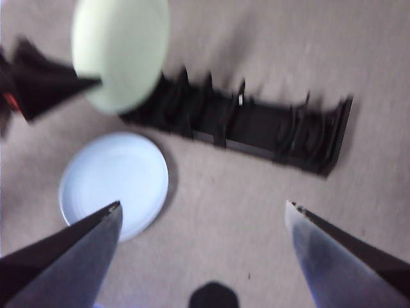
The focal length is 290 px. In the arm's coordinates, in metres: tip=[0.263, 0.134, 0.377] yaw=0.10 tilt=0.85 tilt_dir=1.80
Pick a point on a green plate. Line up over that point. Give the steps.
Green plate: pixel (122, 52)
Going straight down, the gripper lands at: (240, 273)
Gap right in the image ≈ -0.146 m
Gap up in the image ≈ 0.269 m
Image right, in the arm's axes = (cos(yaw), sin(yaw)) = (cos(0.10), sin(0.10)) = (0.995, 0.100)
Image up, in the arm's axes = (-sin(yaw), cos(yaw)) = (-0.100, 0.995)
Move = gap right × image right + gap up × image up = -0.146 × (0.995, 0.100) + 0.269 × (-0.100, 0.995) = (-0.172, 0.253) m
New position = tip + move = (0.263, 0.134) + (-0.172, 0.253) = (0.091, 0.387) m
Distance to move = √((-0.172)² + 0.253²) = 0.306 m
Lined up to begin with (within 0.02 m)? 0.306 ≥ 0.02, so no
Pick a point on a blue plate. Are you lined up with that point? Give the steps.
Blue plate: pixel (116, 183)
Going straight down, the gripper lands at: (240, 273)
Gap right in the image ≈ -0.223 m
Gap up in the image ≈ 0.153 m
Image right, in the arm's axes = (cos(yaw), sin(yaw)) = (cos(0.10), sin(0.10)) = (0.995, 0.100)
Image up, in the arm's axes = (-sin(yaw), cos(yaw)) = (-0.100, 0.995)
Move = gap right × image right + gap up × image up = -0.223 × (0.995, 0.100) + 0.153 × (-0.100, 0.995) = (-0.237, 0.130) m
New position = tip + move = (0.263, 0.134) + (-0.237, 0.130) = (0.026, 0.264) m
Distance to move = √((-0.237)² + 0.130²) = 0.270 m
Lined up (within 0.02 m)? 0.270 ≥ 0.02, so no
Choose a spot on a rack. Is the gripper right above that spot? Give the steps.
Rack: pixel (250, 128)
Going straight down, the gripper lands at: (240, 273)
Gap right in the image ≈ 0.028 m
Gap up in the image ≈ 0.244 m
Image right, in the arm's axes = (cos(yaw), sin(yaw)) = (cos(0.10), sin(0.10)) = (0.995, 0.100)
Image up, in the arm's axes = (-sin(yaw), cos(yaw)) = (-0.100, 0.995)
Move = gap right × image right + gap up × image up = 0.028 × (0.995, 0.100) + 0.244 × (-0.100, 0.995) = (0.003, 0.246) m
New position = tip + move = (0.263, 0.134) + (0.003, 0.246) = (0.266, 0.380) m
Distance to move = √(0.003² + 0.246²) = 0.246 m
Lined up (within 0.02 m)? 0.246 ≥ 0.02, so no
